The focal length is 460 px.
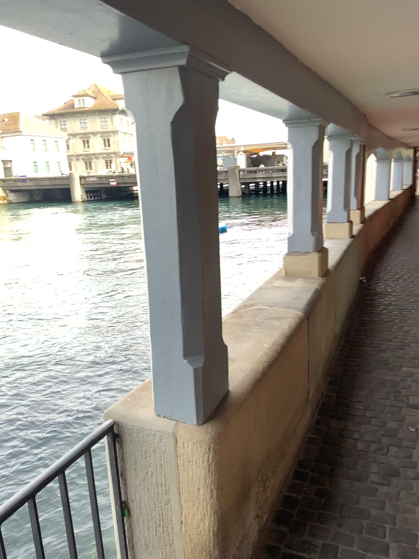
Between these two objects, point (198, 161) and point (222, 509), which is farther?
point (222, 509)

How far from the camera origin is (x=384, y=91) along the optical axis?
381 centimetres

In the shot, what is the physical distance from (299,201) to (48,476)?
8.36 ft

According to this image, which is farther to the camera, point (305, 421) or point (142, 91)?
point (305, 421)

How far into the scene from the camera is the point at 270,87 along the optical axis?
2037mm

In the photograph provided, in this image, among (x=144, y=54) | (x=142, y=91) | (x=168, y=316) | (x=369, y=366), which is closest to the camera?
(x=144, y=54)

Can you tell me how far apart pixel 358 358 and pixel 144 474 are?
2.53 metres

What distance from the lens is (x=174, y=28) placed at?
119cm

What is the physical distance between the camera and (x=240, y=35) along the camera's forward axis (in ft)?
5.40

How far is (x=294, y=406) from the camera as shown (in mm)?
2646

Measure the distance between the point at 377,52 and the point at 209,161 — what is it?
1.45 m

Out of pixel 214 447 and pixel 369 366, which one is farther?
pixel 369 366

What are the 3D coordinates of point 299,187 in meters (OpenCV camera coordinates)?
(0.66, -0.62, 3.36)

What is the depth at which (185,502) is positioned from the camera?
62.9 inches

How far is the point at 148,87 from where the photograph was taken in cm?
134

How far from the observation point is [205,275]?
1485 mm

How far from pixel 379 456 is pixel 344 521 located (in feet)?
1.79

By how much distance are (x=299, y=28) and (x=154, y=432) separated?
1615 mm

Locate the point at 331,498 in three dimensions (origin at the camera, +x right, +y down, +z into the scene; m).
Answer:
(0.59, 1.07, 2.21)

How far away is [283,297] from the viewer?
2.97m

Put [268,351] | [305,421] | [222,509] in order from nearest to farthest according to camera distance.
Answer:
[222,509] → [268,351] → [305,421]

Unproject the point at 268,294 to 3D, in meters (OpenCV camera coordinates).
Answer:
(0.39, 0.14, 3.02)

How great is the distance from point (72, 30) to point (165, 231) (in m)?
0.60
